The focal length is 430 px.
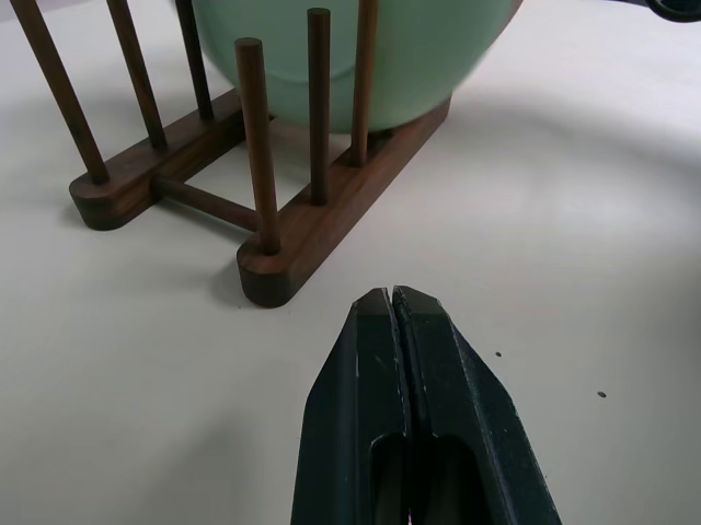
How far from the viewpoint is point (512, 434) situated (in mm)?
61

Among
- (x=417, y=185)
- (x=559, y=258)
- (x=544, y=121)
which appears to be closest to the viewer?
(x=559, y=258)

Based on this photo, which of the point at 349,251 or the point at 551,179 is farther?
the point at 551,179

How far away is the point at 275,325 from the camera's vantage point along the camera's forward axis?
0.558 ft

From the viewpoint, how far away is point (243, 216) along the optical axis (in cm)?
19.8

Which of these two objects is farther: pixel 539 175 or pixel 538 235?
pixel 539 175

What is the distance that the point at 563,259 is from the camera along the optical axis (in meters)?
0.204

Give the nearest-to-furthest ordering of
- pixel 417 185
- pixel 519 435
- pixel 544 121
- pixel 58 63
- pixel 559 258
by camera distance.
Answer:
1. pixel 519 435
2. pixel 58 63
3. pixel 559 258
4. pixel 417 185
5. pixel 544 121

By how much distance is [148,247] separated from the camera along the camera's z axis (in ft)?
0.648

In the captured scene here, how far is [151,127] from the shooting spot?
217 millimetres

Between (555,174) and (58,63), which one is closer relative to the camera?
(58,63)

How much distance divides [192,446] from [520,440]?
0.352 feet

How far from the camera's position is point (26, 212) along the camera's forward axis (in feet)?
0.690

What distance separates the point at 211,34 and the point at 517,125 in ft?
0.668

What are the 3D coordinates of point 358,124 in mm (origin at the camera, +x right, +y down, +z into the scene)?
(4, -65, 202)

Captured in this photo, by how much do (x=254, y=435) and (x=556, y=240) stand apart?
0.550 feet

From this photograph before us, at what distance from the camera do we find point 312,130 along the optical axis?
0.170 metres

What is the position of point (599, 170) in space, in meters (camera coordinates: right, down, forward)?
(0.153, -0.057, 0.263)

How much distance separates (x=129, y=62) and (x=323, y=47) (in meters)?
0.102

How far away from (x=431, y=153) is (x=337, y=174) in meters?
0.080

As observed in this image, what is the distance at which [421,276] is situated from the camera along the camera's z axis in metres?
0.193

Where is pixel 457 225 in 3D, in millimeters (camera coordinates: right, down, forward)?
(54, -19, 219)

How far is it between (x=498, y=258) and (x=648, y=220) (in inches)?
3.81
